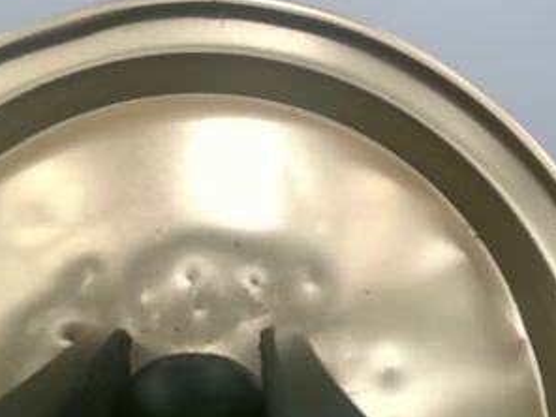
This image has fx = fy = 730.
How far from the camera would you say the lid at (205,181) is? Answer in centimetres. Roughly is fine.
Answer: About 15 centimetres
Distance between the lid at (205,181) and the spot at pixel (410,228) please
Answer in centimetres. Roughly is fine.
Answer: About 4 centimetres
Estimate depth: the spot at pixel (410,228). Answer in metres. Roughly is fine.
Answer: About 0.16 metres
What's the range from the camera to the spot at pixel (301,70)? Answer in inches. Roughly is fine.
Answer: About 6 inches
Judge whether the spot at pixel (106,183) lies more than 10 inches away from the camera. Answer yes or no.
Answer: No
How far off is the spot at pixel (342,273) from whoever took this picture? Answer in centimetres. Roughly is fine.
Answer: About 15 centimetres
